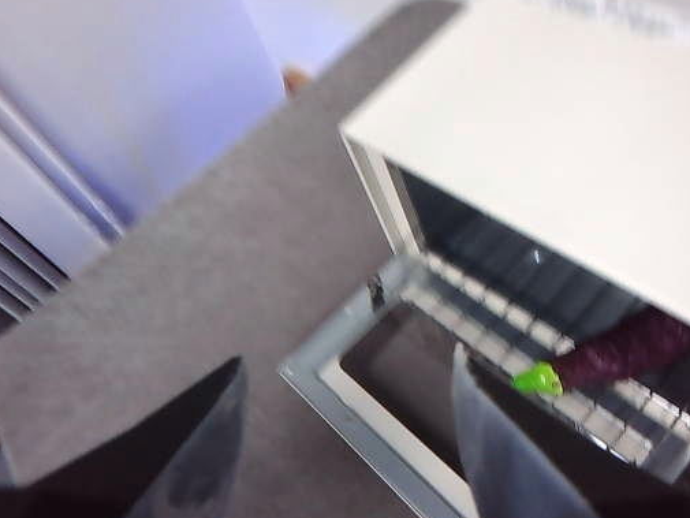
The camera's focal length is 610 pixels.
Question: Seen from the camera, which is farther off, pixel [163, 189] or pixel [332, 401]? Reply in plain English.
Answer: Comparing pixel [163, 189] with pixel [332, 401], the object at greater depth is pixel [163, 189].

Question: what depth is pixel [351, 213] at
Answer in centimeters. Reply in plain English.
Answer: The estimated depth of pixel [351, 213] from the camera is 68.1 cm.

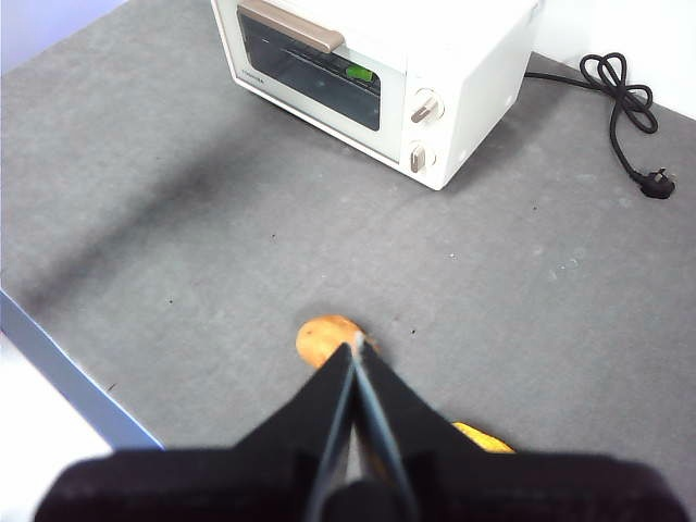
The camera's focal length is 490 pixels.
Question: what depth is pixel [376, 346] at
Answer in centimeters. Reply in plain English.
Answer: The estimated depth of pixel [376, 346] from the camera is 54.4 cm.

